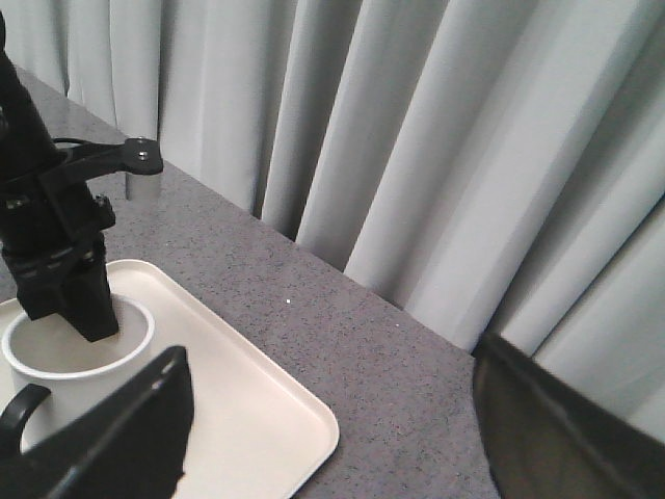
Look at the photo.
**How much lateral travel brings the tool tip in line with the white mug at <45, 350>?**
Left: 21 centimetres.

**What's the camera depth reading for the white mug at <45, 350>?**
37 centimetres.

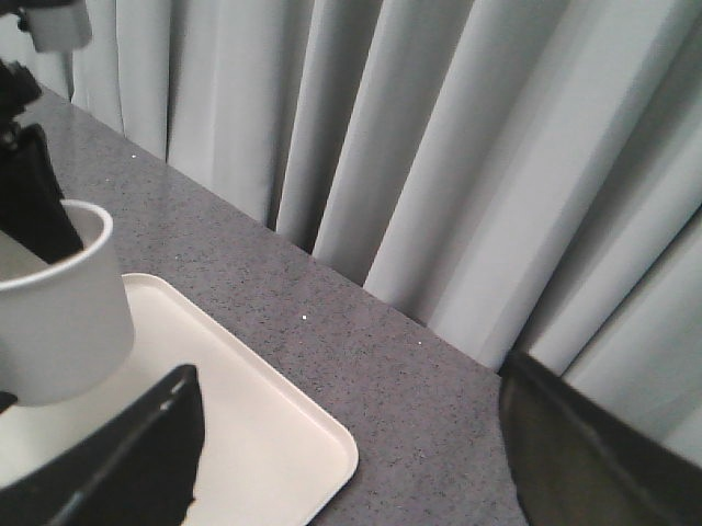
**How much lateral travel brings the tool tip in line with the white mug at <67, 329>?**
Left: 15 centimetres.

**What's the camera depth reading for the white mug at <67, 329>?**
29 centimetres.

